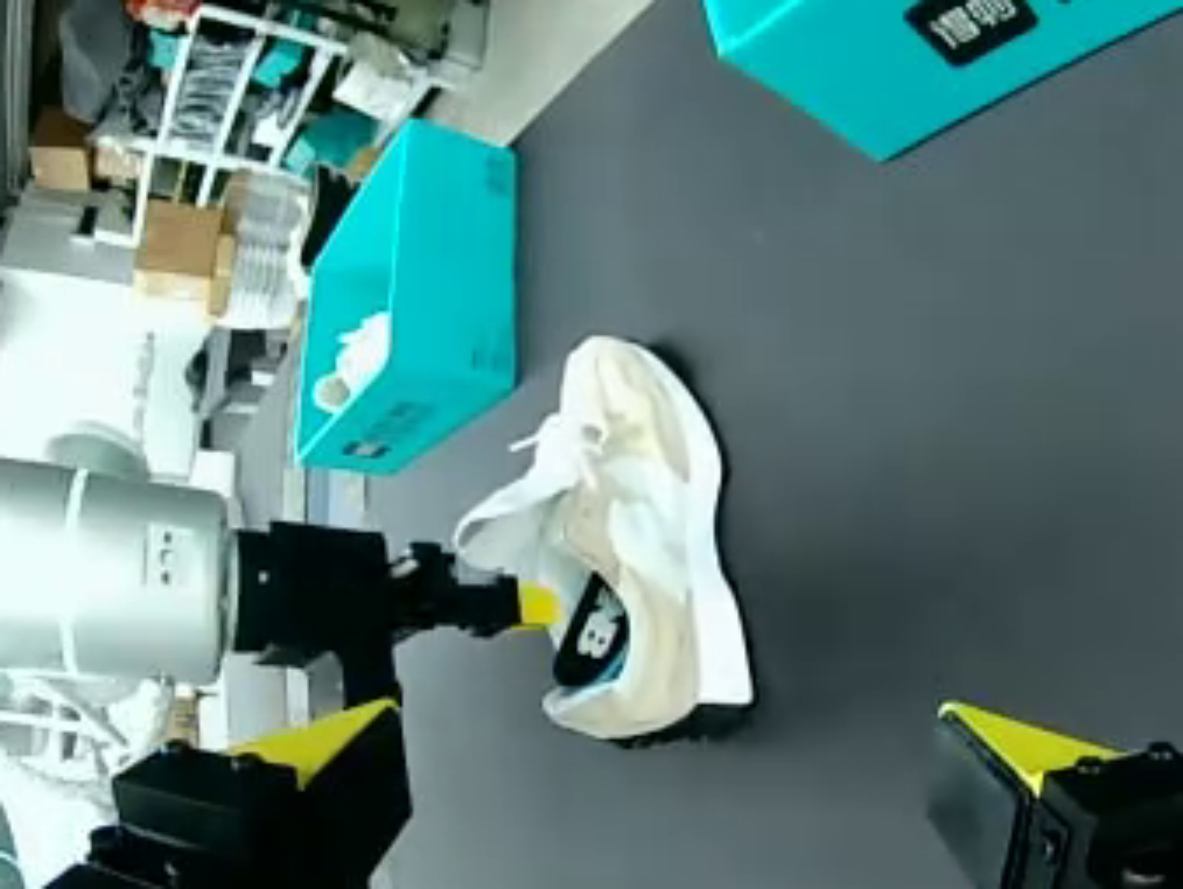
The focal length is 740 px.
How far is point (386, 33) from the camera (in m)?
2.760
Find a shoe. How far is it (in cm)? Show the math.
Pixel: (610, 512)
Opposite edges: (548, 419), (695, 713)
Size in pixels = sqrt((695 - 548)^2 + (713 - 419)^2) = 329 px
Physical size: about 21.1 cm
Distance from the camera = focal length * physical size / size in pixels = 740 * 21.1 / 329 = 47.5 cm
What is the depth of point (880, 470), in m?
0.398
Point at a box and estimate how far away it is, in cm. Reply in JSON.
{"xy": [418, 250], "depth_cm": 67.3}
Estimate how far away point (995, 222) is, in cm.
35.5
